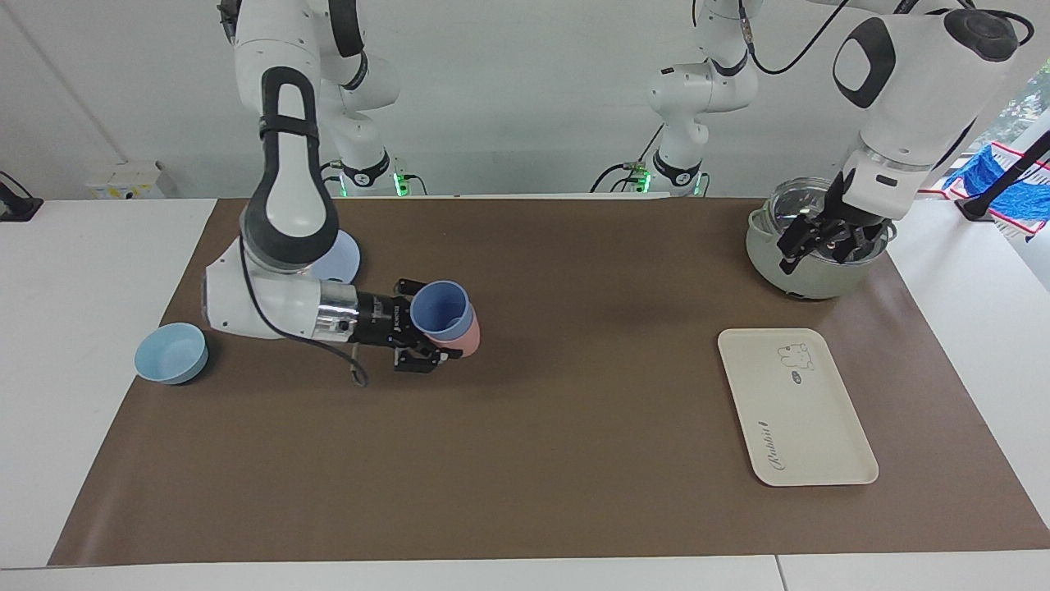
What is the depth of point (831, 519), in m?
0.824
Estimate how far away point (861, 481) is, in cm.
85.9
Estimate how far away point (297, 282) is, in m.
0.648
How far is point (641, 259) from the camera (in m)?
1.139
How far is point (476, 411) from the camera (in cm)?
92.2
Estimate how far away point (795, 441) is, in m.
0.897
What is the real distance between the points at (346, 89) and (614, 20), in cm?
88.3
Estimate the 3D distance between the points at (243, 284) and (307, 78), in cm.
27.5
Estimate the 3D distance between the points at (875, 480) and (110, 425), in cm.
133.1
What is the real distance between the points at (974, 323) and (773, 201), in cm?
49.5
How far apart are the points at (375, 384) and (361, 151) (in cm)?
59.7
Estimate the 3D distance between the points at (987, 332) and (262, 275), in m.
1.364
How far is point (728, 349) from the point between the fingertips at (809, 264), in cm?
29.4
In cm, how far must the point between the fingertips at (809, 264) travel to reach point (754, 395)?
30.5
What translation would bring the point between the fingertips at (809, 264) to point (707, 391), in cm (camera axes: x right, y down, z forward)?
-7.6, 22.6, 20.6
